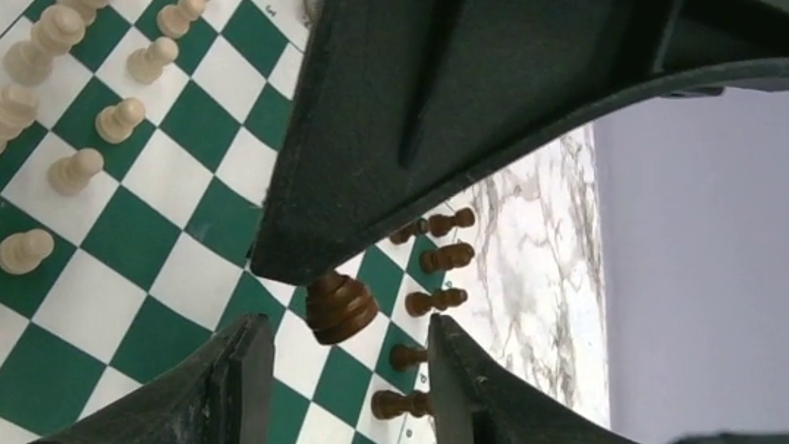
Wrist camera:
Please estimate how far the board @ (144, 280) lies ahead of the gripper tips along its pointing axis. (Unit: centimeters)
9.5 centimeters more.
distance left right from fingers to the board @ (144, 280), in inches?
For the board @ (144, 280): 3.9 inches to the left.
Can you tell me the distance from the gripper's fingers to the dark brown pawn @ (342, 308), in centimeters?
1.4 centimeters, roughly.
